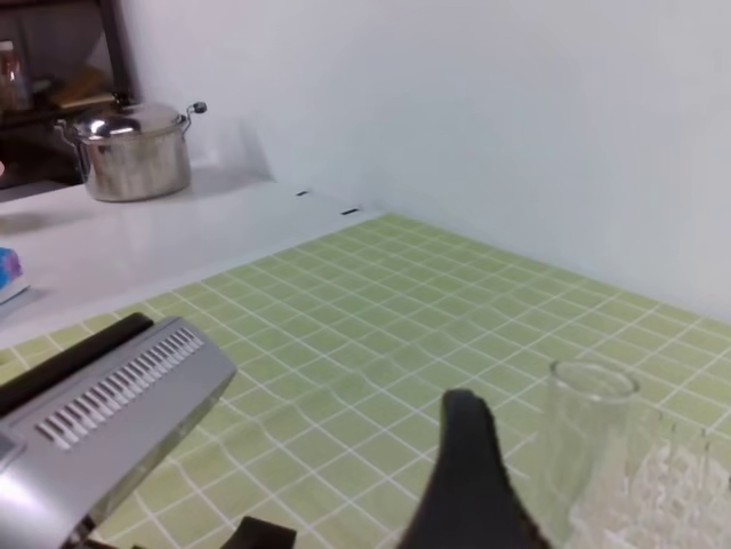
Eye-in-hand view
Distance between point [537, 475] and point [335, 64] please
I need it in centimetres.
approximately 79.5 cm
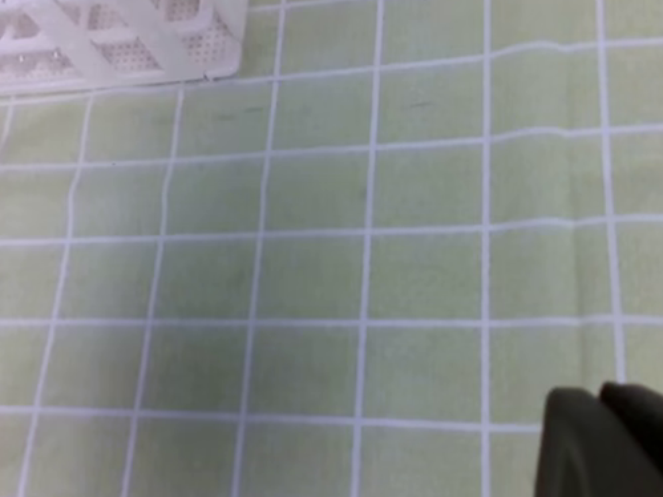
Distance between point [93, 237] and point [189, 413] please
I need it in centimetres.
approximately 9.9 cm
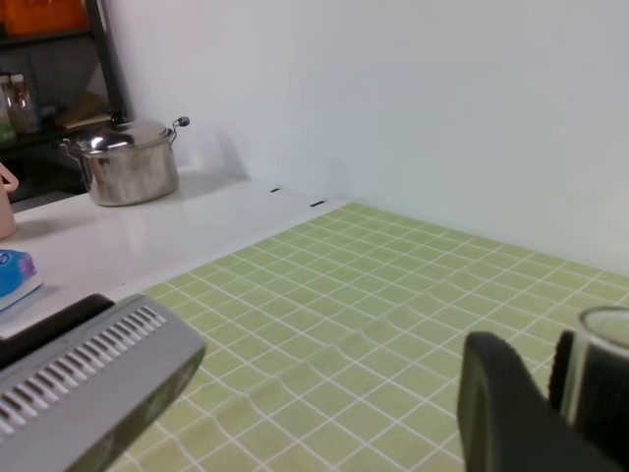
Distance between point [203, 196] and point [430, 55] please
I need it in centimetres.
approximately 59.0 cm
